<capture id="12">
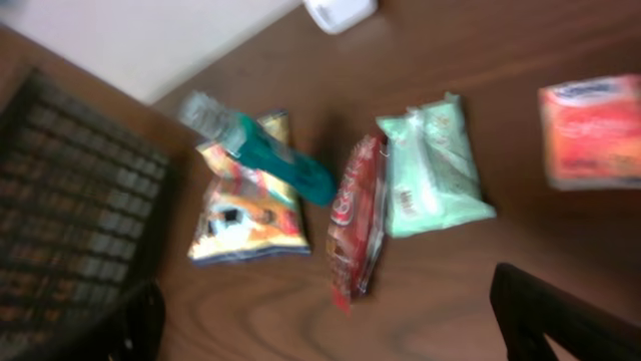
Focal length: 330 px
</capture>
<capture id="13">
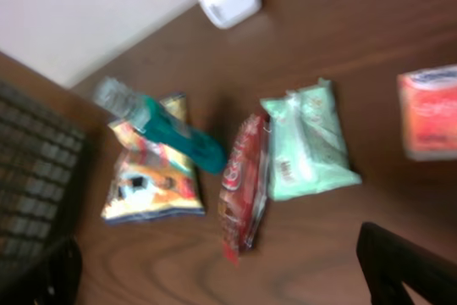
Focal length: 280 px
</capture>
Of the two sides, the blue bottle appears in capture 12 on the left.
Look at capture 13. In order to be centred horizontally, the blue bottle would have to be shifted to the right.
